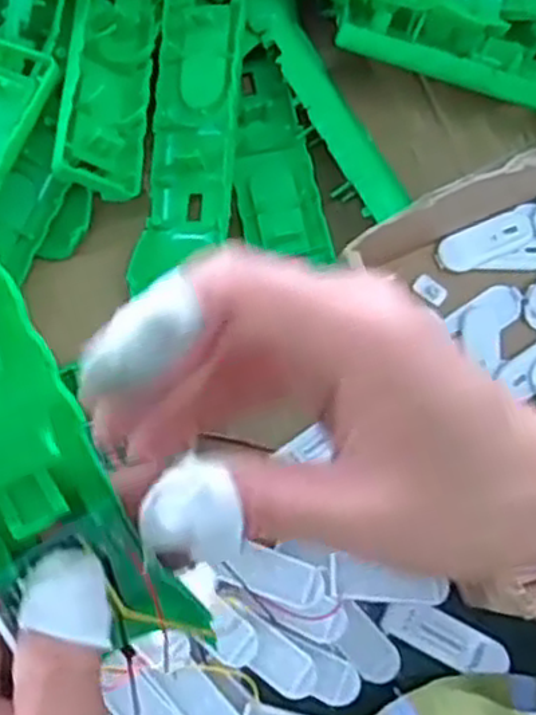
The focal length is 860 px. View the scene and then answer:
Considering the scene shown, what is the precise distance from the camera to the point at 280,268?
0.680 ft

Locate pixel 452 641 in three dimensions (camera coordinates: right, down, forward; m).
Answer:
(0.082, 0.129, 0.414)

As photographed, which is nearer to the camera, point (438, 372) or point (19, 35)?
point (438, 372)

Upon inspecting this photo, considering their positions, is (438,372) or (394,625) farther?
(394,625)

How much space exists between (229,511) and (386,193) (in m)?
0.251

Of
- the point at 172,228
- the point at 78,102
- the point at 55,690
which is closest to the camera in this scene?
the point at 55,690

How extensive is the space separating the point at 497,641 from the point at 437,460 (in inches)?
9.68

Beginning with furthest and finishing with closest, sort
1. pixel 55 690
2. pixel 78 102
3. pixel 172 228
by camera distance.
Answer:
pixel 172 228 > pixel 78 102 > pixel 55 690

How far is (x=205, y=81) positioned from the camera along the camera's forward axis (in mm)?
421

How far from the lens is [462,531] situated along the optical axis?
20.6cm

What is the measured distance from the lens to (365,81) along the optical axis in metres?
0.462

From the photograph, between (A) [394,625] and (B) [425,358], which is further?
(A) [394,625]

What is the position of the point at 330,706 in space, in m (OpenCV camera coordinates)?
(0.026, 0.154, 0.399)

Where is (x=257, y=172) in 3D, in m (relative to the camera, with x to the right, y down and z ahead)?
(-0.006, -0.096, 0.442)

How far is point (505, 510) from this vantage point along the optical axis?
0.212 meters

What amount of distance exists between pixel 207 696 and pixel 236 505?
21.4cm

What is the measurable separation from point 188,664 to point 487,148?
0.301 meters

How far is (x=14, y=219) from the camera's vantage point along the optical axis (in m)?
0.409

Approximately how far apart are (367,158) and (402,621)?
219 mm

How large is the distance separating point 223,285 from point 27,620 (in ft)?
0.302

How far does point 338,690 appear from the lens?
1.317ft

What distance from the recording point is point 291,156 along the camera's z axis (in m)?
0.442

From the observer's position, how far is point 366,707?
15.82 inches
